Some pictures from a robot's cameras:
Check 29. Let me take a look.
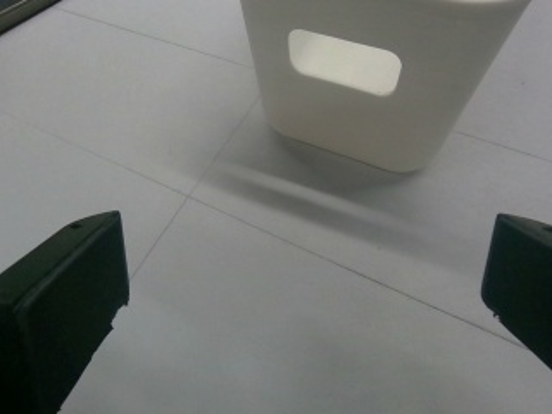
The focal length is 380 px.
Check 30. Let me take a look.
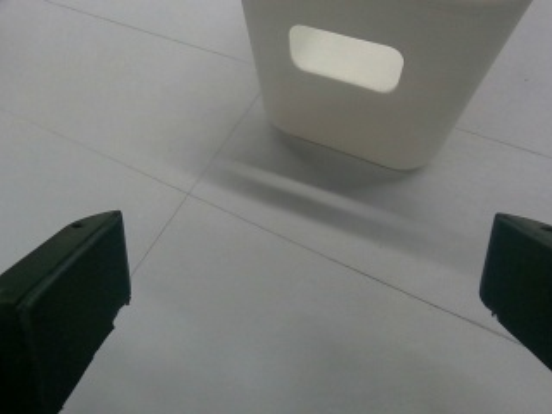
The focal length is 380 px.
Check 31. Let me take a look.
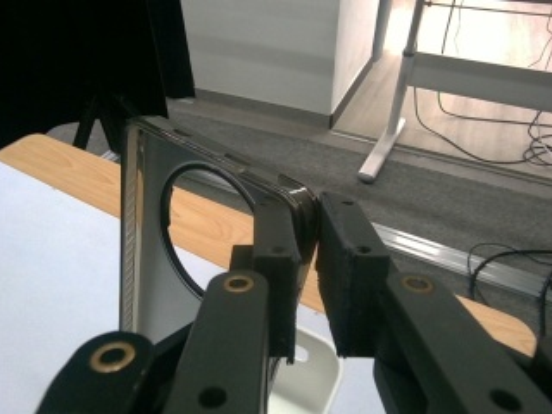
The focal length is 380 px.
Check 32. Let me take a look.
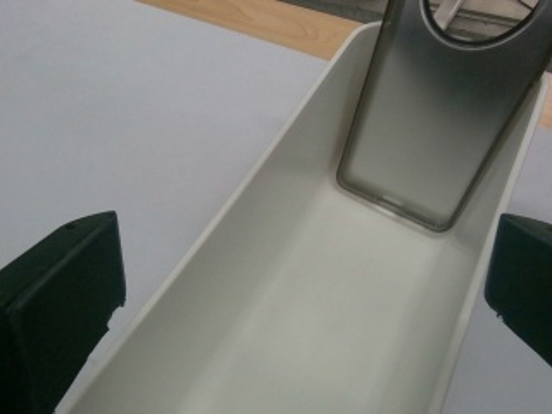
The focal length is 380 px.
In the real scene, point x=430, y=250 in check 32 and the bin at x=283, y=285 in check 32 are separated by 9.4 cm, point to point.
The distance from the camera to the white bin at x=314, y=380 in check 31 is 24.6 cm.
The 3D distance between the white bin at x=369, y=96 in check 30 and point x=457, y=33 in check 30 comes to 4.0 cm.
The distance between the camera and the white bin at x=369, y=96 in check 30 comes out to 14.6 cm.
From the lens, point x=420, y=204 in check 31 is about 142.2 cm away.
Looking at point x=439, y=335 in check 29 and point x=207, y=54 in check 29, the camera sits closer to point x=439, y=335 in check 29.
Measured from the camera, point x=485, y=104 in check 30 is 20.4 cm away.
